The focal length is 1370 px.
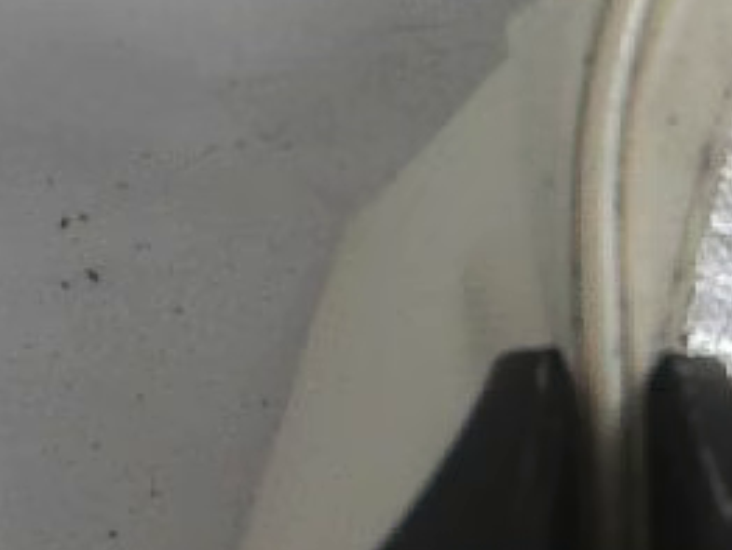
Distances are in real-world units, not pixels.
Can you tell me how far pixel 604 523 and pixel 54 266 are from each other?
16.7 centimetres

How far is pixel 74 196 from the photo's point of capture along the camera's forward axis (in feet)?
0.848

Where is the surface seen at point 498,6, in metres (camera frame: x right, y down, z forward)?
(0.026, -0.053, 0.272)

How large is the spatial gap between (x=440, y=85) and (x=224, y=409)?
72mm

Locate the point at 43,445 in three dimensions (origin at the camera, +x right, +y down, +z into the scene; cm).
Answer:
(-5.4, 2.8, 25.2)

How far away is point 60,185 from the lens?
0.848ft

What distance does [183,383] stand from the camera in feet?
0.840

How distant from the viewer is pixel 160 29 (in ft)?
0.866

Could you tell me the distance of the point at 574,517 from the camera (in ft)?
0.354

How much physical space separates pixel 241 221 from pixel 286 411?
0.036 m

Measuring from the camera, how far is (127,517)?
25.2 cm

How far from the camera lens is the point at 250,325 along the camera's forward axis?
0.258 metres

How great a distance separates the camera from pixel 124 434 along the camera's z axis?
25.4 cm

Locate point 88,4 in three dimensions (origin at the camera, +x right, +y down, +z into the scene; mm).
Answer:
(-52, -51, 264)

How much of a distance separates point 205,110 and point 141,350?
45mm

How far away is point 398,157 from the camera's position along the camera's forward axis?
0.265m
